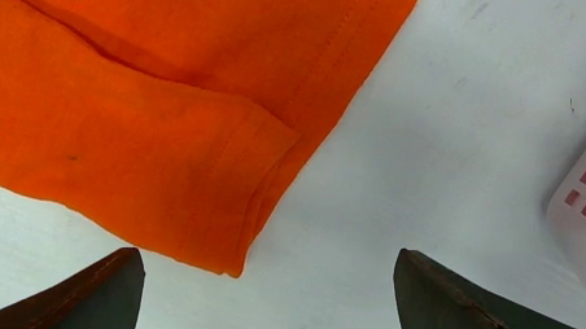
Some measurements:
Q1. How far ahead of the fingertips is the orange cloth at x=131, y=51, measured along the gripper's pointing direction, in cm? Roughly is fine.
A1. Roughly 7 centimetres.

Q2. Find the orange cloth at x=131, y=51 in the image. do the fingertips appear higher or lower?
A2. Lower.

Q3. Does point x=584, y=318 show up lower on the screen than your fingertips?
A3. Yes.

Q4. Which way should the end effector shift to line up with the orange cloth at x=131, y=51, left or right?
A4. Left.

